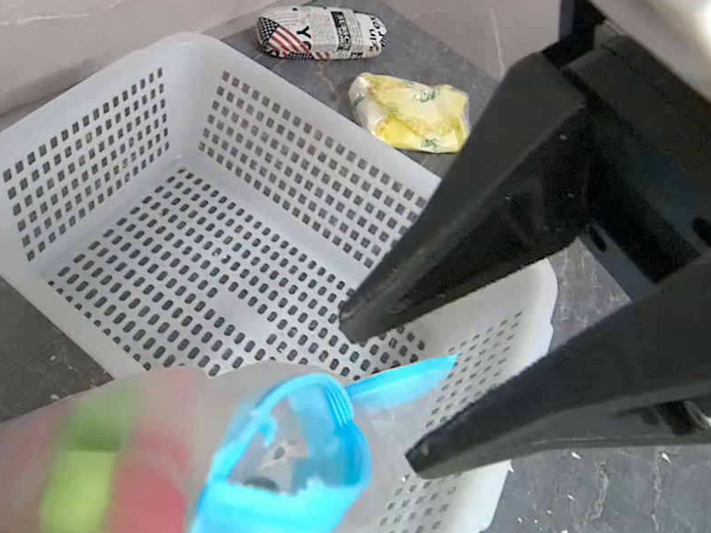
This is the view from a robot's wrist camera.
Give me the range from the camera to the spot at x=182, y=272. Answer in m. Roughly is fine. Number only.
0.46
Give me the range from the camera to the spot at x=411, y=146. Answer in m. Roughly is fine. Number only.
0.65
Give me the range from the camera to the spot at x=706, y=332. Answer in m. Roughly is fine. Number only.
0.12
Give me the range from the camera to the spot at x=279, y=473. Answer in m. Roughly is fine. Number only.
0.10
